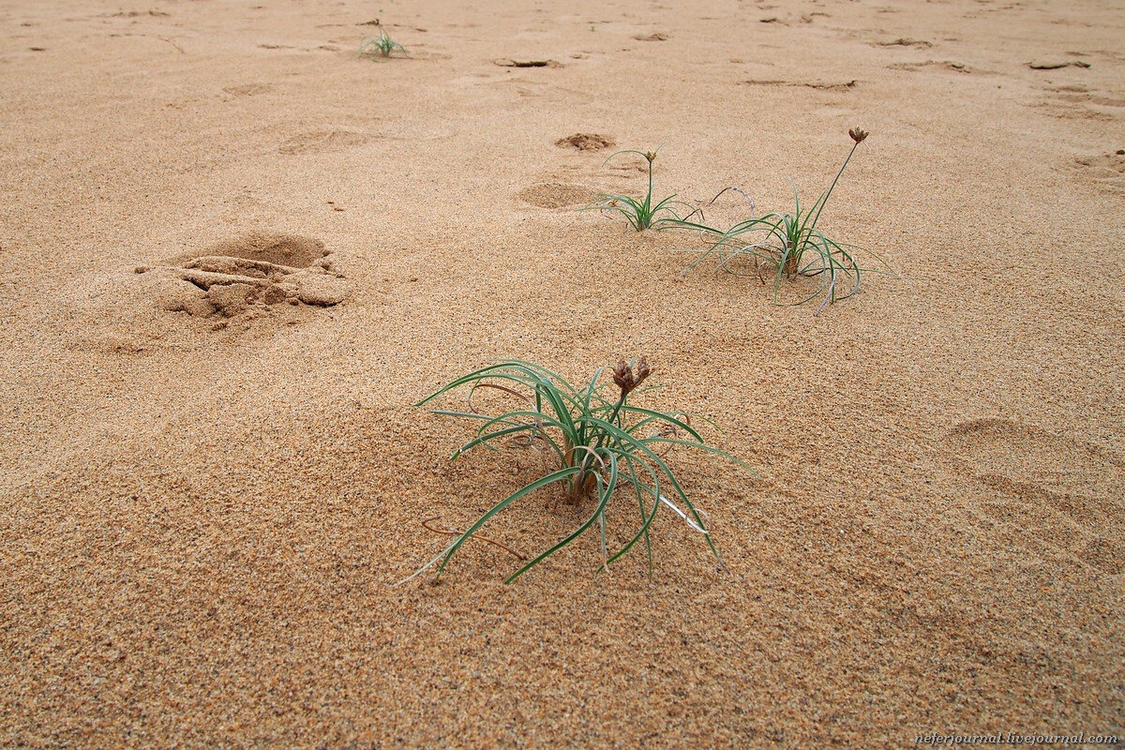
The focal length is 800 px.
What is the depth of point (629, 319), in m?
0.653
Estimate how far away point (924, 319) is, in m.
0.662
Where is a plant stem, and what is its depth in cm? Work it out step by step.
Pixel: (832, 187)
Opposite edges: (809, 230), (856, 142)
Size in pixels = √((856 - 809)² + (230 - 142)²) = 100 px
Physical size ≈ 8.8 cm
Distance from the camera = focal length × physical size / size in pixels = 800 × 8.8 / 100 = 70.4 cm
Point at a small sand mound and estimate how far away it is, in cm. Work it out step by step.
Pixel: (244, 276)
Opposite edges: (139, 285), (341, 276)
Size in pixels = √((341 - 139)² + (285 - 276)²) = 202 px
Physical size ≈ 17.6 cm
Distance from the camera = focal length × physical size / size in pixels = 800 × 17.6 / 202 = 69.7 cm
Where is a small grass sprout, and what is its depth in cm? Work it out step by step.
Pixel: (580, 450)
Opposite edges: (418, 402), (749, 470)
Size in pixels = √((749 - 418)² + (470 - 402)²) = 338 px
Physical size ≈ 20.9 cm
Distance from the camera = focal length × physical size / size in pixels = 800 × 20.9 / 338 = 49.5 cm
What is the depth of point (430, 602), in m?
0.439
